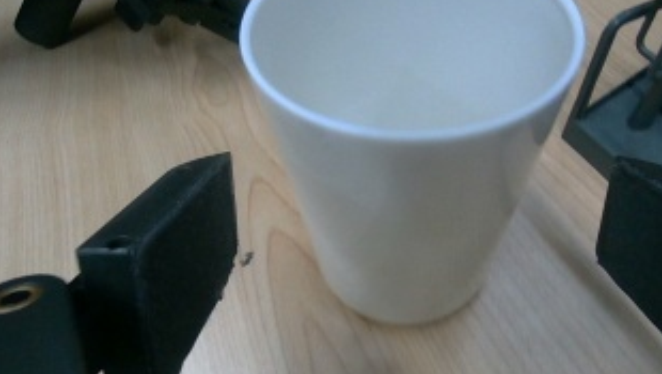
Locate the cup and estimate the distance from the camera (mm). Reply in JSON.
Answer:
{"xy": [411, 118], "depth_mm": 152}

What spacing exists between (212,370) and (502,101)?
4.98 inches

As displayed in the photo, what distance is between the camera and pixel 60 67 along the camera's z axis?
0.883ft

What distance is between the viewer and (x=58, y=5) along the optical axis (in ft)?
0.858

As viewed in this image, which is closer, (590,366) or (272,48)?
(272,48)

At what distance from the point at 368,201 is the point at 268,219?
10.0cm

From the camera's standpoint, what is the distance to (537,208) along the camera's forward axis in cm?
18.1

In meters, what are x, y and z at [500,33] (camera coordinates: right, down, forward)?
(0.046, -0.042, 0.121)

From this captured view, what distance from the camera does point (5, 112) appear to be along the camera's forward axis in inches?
9.87

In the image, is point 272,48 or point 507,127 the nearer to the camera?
point 507,127

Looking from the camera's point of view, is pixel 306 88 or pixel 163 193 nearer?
pixel 163 193

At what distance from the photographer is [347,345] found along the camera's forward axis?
0.524ft

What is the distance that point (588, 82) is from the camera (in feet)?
0.569

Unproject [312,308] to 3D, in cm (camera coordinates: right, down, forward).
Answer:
(-0.6, 4.3, 16.9)

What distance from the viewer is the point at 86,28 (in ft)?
0.951

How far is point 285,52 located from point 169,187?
5.5 centimetres

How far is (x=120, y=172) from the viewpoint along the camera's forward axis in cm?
21.7

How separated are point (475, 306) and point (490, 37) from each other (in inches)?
3.62
